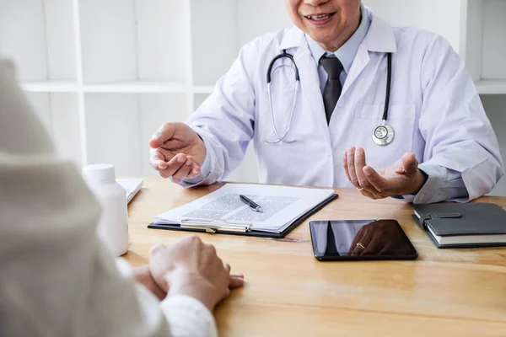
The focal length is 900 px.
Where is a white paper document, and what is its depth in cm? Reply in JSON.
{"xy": [241, 212], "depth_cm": 167.2}
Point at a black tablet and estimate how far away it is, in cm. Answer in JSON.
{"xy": [360, 240], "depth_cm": 151.0}
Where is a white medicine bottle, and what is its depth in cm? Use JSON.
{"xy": [110, 206], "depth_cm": 144.1}
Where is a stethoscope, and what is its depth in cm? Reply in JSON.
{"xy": [379, 131], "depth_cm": 212.0}
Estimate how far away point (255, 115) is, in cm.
230.0
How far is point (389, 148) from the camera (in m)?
2.126
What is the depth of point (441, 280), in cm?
136.3
